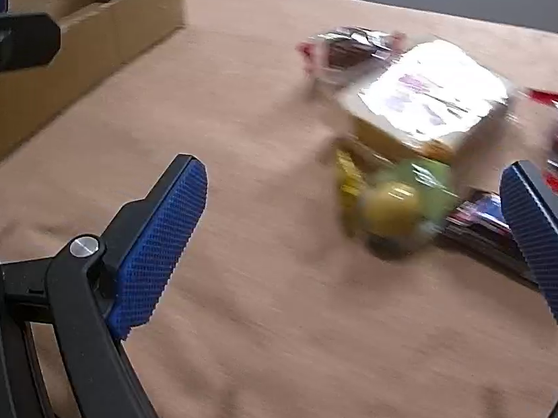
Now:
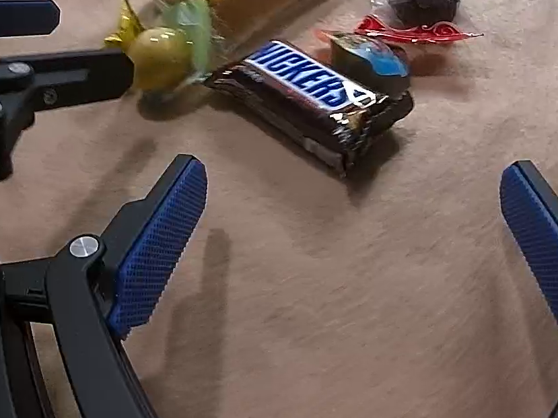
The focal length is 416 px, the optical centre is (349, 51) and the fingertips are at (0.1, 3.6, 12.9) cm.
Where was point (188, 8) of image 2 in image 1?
[426, 169]
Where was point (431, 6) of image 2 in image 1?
out of view
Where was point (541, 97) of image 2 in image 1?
out of view
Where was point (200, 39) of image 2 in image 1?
[439, 197]
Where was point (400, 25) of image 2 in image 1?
out of view
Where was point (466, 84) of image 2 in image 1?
out of view
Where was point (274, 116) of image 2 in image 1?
[507, 257]
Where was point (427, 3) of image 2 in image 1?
out of view
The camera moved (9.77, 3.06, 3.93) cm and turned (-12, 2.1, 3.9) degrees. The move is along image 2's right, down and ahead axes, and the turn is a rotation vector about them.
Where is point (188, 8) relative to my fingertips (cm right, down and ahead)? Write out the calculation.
In image 1: (426, 169)
Lens distortion: small
Without the rotation = (426, 169) rotated by (12, -2.1, -3.9) degrees = (413, 74)
Disparity in x = 413 − 188 = 225 px
Pixels from centre = 413 − 349 = 64 px
Depth = (focal length × move right − pixels from centre × move ahead) / disparity = (416 × 9.77 − 64 × 3.93) / 225 = (4064.32 − 251.52) / 225 = 3812.8 / 225 = 16.9 cm
Right of the camera ≈ -7.0 cm
Down from the camera ≈ -1.8 cm
Offset = (right, down, depth) − fingertips = (-7.0, -1.8, 16.9) − (0.1, 3.6, 12.9) = (-7.1, -5.4, 4.0) cm
If I closed now, would that point be between the fingertips? no
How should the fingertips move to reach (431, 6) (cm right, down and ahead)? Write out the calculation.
In image 1: out of view, so can't triangulate
Depth by eye ≈ 18.0 cm
Right of the camera = (x − centre x) × depth / focal length = (431 − 349) × 18.0 / 416 = 3.5 cm
Down from the camera = (y − centre y) × depth / focal length = (6 − 51) × 18.0 / 416 = -1.9 cm
Offset = (right, down, depth) − fingertips = (3.5, -1.9, 18.0) − (0.1, 3.6, 12.9) = (3.4, -5.5, 5.1) cm
If I closed now, would that point be between the fingertips? no
